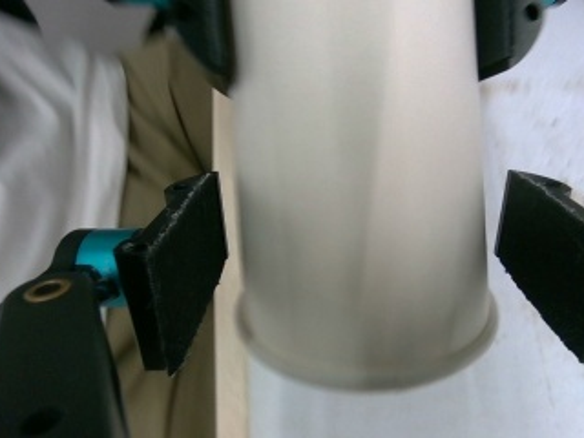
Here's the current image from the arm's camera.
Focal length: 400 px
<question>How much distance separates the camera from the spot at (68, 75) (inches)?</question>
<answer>Maybe 11.7in.</answer>
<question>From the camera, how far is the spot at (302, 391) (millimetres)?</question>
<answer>It's 182mm away.</answer>
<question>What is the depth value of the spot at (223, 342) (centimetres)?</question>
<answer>Looks like 19.1cm.</answer>
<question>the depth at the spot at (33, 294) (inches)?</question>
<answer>The depth is 2.8in.</answer>
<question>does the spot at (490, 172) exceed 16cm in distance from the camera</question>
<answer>yes</answer>
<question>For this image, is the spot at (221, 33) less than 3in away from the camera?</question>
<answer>no</answer>
